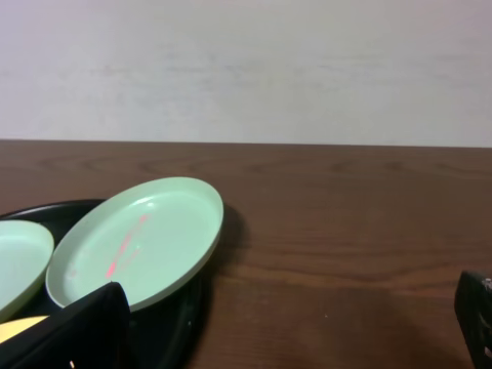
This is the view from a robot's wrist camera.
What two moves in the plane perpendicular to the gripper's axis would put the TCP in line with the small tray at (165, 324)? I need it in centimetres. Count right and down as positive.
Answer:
(-10.1, 15.7)
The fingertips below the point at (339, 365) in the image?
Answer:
no
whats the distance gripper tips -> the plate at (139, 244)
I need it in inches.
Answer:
12.1
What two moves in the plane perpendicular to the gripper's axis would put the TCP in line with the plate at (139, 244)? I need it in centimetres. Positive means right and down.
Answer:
(-15.6, 13.9)
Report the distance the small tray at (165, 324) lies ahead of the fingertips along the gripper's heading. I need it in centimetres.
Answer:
13.5
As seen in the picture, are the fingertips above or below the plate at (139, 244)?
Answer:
below
